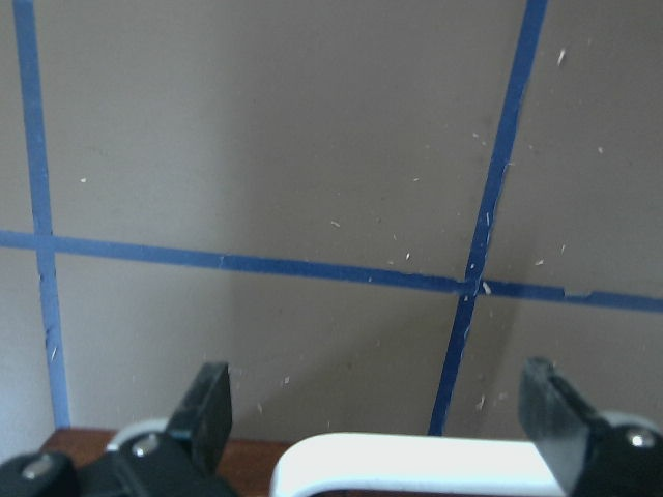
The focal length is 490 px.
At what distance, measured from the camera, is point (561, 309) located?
284 millimetres

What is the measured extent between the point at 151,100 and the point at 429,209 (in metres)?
0.154

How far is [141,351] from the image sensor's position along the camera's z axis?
0.962 feet

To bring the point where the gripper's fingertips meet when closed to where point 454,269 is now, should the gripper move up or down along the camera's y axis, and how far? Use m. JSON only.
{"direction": "up", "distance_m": 0.026}

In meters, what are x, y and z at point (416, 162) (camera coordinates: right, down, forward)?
(0.041, -0.045, 0.255)

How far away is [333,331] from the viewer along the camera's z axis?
28.9 centimetres

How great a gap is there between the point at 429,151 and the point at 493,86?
4.4cm

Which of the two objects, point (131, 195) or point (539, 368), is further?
point (131, 195)

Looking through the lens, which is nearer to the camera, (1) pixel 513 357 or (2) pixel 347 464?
(2) pixel 347 464

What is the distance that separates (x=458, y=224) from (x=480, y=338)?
74 mm

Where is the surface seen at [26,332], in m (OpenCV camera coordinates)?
(-0.187, 0.051, 0.289)

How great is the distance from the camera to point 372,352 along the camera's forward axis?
29.4 centimetres

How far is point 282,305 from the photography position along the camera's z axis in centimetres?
28.3

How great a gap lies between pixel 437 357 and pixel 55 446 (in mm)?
241

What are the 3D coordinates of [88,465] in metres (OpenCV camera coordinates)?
(-0.053, 0.046, 0.102)

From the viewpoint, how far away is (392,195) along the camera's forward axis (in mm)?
261

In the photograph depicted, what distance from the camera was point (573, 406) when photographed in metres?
0.111

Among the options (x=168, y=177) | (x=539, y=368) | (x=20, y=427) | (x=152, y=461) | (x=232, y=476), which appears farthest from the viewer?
(x=20, y=427)

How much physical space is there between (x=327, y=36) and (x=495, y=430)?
0.257m

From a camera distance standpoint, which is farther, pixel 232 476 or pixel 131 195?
pixel 232 476

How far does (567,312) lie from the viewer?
28.5 centimetres

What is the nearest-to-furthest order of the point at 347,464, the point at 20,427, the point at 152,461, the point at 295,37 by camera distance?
the point at 152,461
the point at 347,464
the point at 295,37
the point at 20,427

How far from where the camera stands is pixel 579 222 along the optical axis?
266 millimetres

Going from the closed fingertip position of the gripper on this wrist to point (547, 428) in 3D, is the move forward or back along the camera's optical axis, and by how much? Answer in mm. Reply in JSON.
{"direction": "back", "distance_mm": 37}

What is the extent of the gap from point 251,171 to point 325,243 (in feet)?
0.185

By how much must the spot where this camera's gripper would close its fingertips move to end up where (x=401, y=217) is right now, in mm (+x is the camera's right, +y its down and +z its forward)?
(22, -55, 106)

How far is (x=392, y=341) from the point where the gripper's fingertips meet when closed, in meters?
0.135
